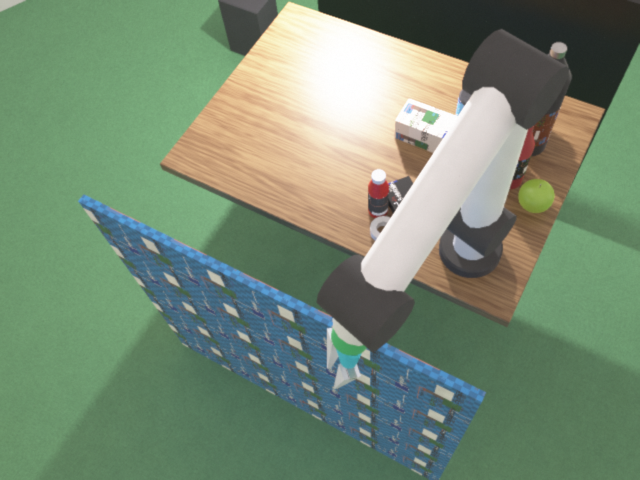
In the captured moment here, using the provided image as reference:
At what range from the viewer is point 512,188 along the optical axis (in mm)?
1523

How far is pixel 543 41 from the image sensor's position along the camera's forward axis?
1764 millimetres

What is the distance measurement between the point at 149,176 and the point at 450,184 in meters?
1.862

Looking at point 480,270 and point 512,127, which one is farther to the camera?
point 480,270

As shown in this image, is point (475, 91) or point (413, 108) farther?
point (413, 108)

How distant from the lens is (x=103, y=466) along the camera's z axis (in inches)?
80.64

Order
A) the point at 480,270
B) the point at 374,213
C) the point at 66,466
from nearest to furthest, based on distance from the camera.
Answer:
the point at 480,270, the point at 374,213, the point at 66,466

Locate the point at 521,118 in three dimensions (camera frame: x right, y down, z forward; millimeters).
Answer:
(289, -174, 931)

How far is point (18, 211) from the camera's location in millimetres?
2548

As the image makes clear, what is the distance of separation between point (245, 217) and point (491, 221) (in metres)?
1.346

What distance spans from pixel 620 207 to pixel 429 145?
115.5 centimetres

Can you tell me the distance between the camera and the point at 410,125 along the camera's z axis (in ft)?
5.098

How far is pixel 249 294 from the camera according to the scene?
1345 mm

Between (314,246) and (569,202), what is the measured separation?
955 mm

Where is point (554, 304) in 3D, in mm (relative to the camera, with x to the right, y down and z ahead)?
(797, 219, 2206)

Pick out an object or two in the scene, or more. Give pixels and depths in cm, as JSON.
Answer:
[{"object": "box", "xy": [422, 125], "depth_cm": 155.1}]

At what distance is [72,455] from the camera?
207.2cm

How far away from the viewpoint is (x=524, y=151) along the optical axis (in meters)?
1.402
